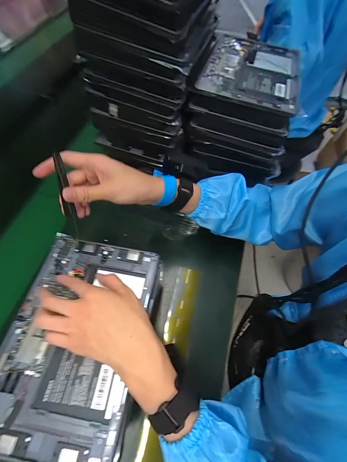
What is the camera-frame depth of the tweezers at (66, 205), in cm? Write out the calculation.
Edge pixels: (55, 152), (77, 241)
True span across the view ≈ 11.7 cm
Span in pixels = sqrt((77 - 55)^2 + (241 - 152)^2) = 92 px
Focal length ≈ 220 px
Distance from the camera = focal length * true span / span in pixels = 220 * 11.7 / 92 = 28.0 cm
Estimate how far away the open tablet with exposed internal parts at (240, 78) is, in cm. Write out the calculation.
Edge pixels: (205, 62), (299, 90)
True span across the view ≈ 18.3 cm
Span in pixels = sqrt((299 - 205)^2 + (90 - 62)^2) = 98 px
Distance from the camera = focal length * true span / span in pixels = 220 * 18.3 / 98 = 41.1 cm
